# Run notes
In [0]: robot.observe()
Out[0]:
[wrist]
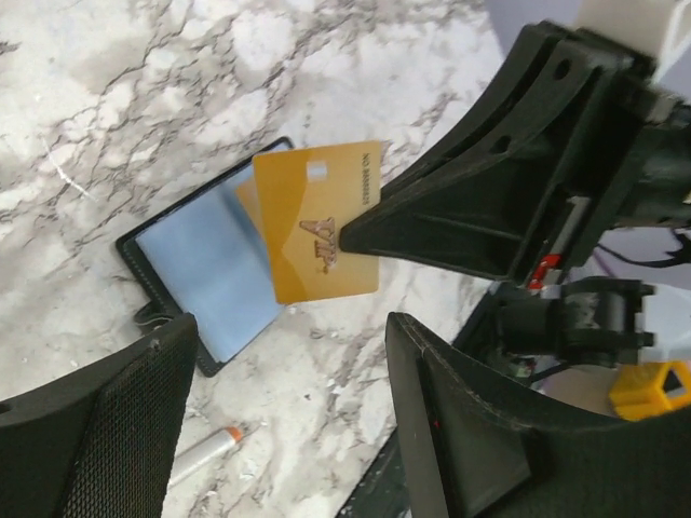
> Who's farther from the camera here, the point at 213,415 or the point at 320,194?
The point at 213,415
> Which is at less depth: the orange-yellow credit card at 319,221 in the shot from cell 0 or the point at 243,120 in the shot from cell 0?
The orange-yellow credit card at 319,221 in the shot from cell 0
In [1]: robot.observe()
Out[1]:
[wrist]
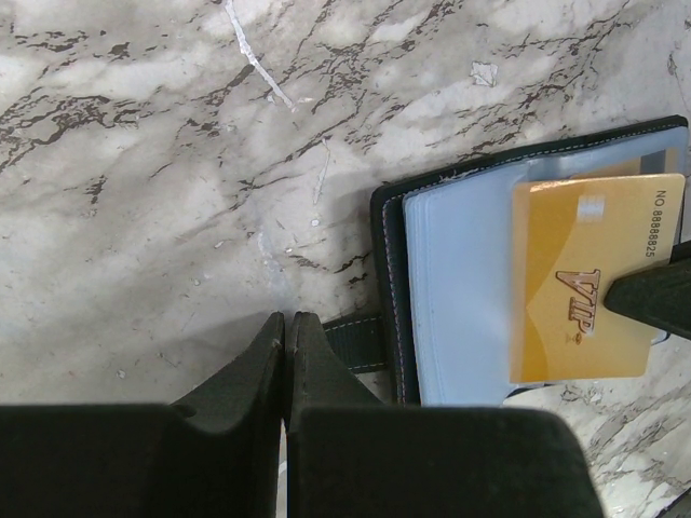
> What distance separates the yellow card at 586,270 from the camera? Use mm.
180mm
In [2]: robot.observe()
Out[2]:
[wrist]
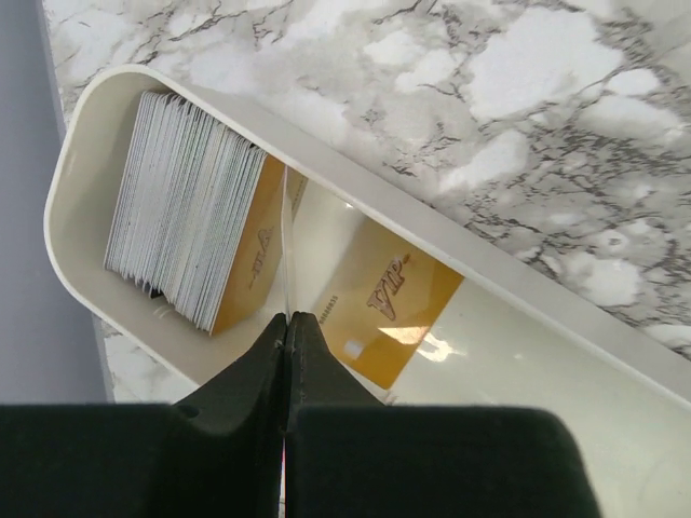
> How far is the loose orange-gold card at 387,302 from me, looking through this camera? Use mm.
232mm
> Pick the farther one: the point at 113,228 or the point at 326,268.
The point at 326,268
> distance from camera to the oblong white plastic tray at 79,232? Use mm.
205mm
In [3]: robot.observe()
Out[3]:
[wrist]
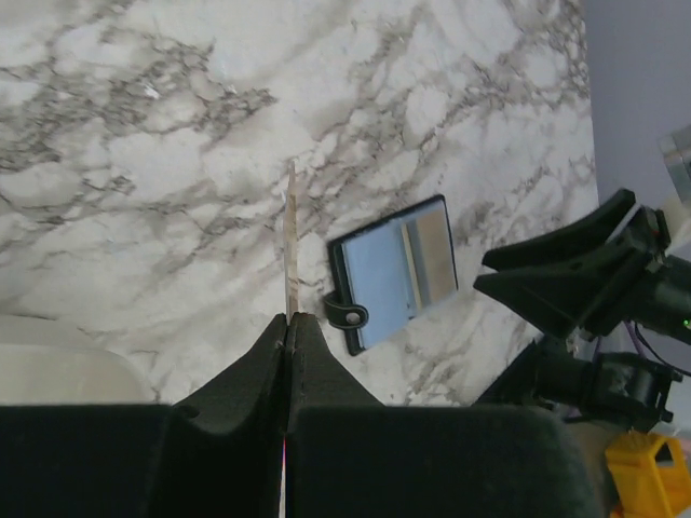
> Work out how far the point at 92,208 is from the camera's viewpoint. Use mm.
254mm
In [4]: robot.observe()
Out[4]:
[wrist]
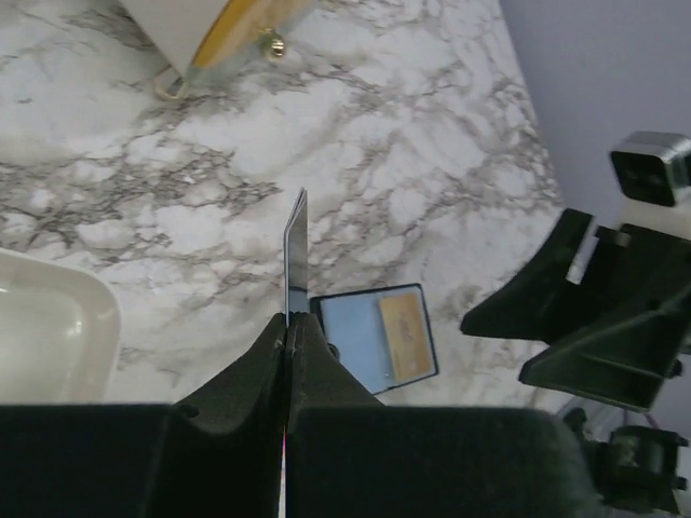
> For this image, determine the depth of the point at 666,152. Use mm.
294mm
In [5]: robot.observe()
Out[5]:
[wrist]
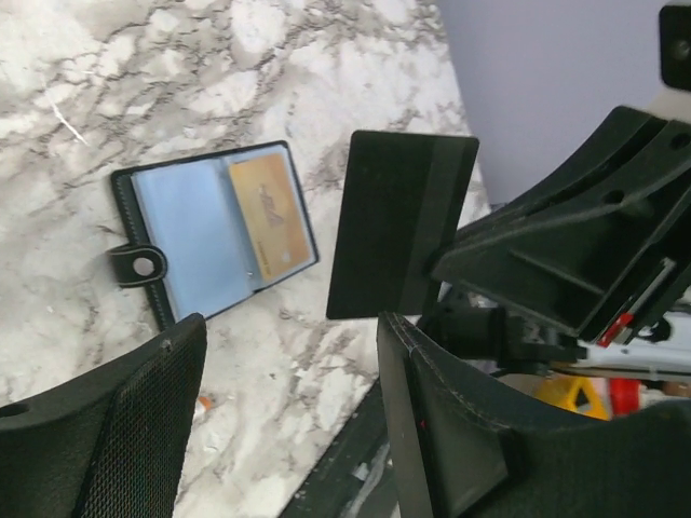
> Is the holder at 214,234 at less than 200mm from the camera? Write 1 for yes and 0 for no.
0
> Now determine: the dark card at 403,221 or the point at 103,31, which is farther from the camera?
The point at 103,31
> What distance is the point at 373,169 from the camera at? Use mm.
180mm
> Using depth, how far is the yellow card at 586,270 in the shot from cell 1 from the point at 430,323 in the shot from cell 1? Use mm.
66mm
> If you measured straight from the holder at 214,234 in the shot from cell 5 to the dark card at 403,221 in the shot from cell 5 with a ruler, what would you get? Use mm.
153mm
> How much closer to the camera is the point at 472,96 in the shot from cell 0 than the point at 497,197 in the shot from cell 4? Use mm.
115mm
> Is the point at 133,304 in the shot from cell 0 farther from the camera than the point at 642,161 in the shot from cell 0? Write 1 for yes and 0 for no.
1
